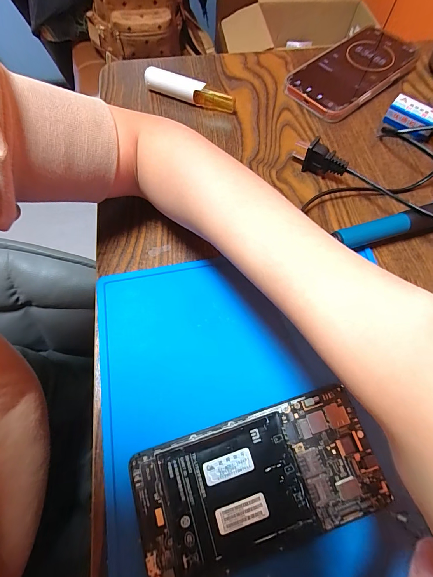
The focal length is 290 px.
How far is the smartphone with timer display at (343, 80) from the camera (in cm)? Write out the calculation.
Endpoints: (303, 106), (398, 38)
Physical size ≈ 13.6 cm
Apparent size = √((398 - 303)² + (106 - 38)²) = 117 px
Distance from the camera = focal length · physical size / apparent size = 290 · 13.6 / 117 = 33.7 cm
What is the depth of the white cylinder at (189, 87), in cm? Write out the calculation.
Endpoints: (144, 76), (235, 105)
Physical size ≈ 10.5 cm
Apparent size = √((235 - 144)² + (105 - 76)²) = 96 px
Distance from the camera = focal length · physical size / apparent size = 290 · 10.5 / 96 = 31.7 cm
